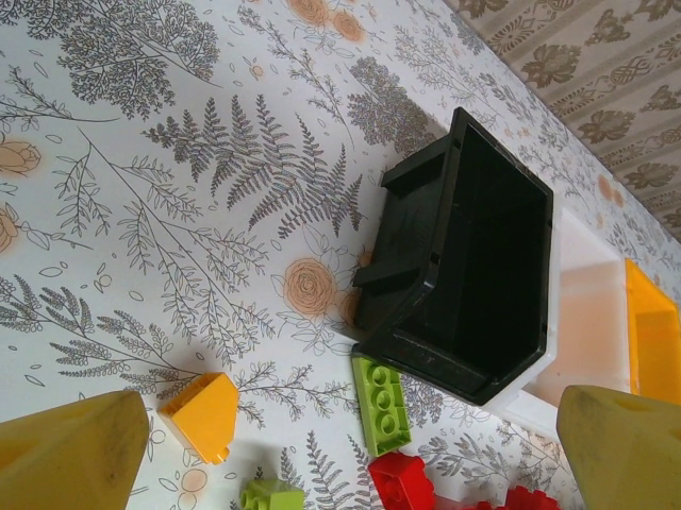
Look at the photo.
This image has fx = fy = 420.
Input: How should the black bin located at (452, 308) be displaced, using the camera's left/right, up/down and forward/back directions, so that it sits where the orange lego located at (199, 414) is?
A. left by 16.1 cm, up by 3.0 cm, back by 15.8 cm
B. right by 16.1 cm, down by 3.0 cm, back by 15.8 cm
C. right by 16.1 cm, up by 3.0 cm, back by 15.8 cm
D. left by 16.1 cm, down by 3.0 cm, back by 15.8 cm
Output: D
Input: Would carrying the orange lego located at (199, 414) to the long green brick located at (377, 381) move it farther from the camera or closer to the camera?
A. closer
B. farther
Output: B
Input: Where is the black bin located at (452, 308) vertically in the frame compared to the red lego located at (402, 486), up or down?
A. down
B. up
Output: B
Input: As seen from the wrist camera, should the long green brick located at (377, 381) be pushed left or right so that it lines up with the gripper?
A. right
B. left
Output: B
